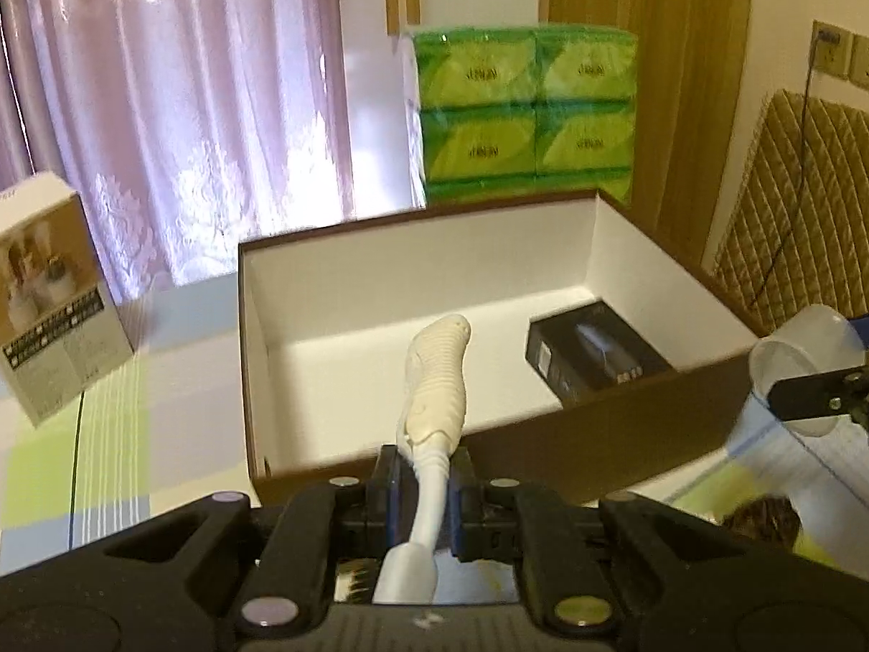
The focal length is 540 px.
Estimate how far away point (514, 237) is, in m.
0.50
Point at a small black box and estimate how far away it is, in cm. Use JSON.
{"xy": [581, 350], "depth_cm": 41.7}
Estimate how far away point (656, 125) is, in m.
0.78
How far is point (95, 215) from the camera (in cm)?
116.6
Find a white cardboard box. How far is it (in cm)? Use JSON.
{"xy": [23, 263], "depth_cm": 34.8}
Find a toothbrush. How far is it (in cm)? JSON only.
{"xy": [430, 428], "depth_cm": 14.6}
